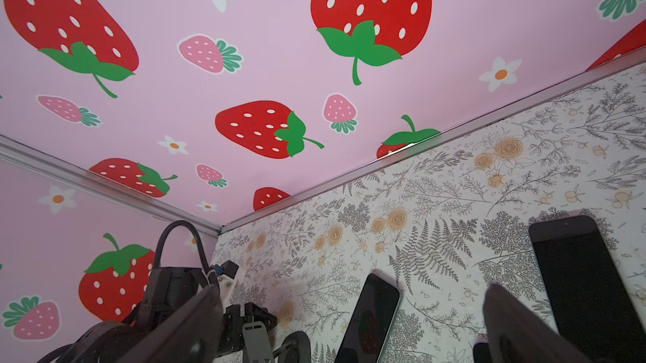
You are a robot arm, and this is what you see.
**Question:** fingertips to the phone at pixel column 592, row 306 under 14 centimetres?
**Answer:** nope

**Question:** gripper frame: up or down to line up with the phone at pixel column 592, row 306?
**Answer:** down

